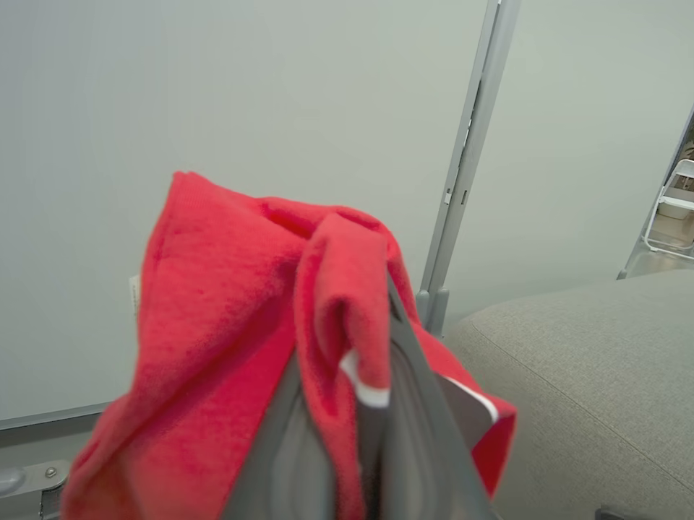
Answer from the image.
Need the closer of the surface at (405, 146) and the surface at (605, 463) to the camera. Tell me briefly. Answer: The surface at (605, 463) is closest.
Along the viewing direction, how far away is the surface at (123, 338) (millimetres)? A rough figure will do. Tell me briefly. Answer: The surface at (123, 338) sits about 597 millimeters away.
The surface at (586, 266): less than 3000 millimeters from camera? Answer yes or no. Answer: yes
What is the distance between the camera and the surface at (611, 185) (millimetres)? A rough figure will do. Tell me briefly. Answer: Looks like 1108 millimeters.
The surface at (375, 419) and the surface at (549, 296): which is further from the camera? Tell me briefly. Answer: I think the surface at (549, 296).
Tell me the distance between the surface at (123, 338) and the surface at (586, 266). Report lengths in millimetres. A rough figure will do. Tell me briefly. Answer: I get 1392 millimeters.
